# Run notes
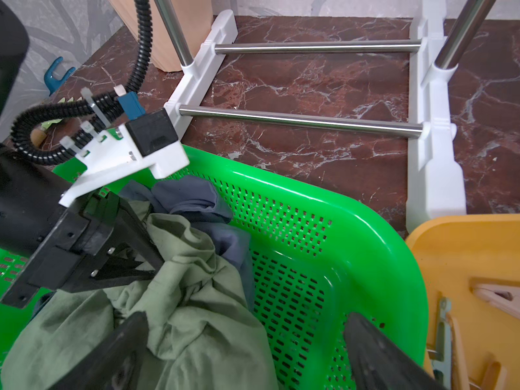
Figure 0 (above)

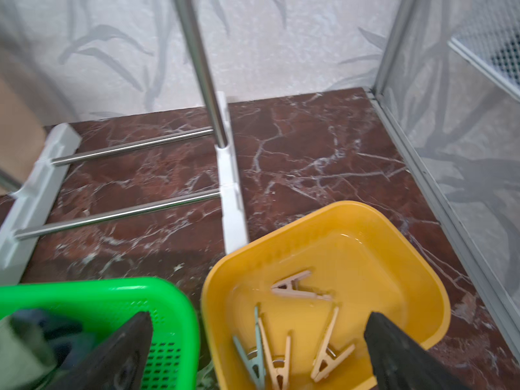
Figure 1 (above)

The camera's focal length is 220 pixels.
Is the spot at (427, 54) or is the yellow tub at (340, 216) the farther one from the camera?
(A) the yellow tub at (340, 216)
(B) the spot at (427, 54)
B
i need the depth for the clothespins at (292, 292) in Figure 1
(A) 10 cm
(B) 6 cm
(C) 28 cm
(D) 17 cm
C
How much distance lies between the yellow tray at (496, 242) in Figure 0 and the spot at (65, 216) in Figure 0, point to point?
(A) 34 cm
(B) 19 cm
A
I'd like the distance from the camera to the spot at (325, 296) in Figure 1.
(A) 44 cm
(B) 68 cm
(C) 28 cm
C
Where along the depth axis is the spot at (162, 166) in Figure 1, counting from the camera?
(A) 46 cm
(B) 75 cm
A
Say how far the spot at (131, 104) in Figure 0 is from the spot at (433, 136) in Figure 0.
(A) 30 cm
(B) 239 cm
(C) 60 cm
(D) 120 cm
A
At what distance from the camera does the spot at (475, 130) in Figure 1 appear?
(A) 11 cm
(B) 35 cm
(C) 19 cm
B
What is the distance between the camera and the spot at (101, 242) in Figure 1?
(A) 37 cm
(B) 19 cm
A
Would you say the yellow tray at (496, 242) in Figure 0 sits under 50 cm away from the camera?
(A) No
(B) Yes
B
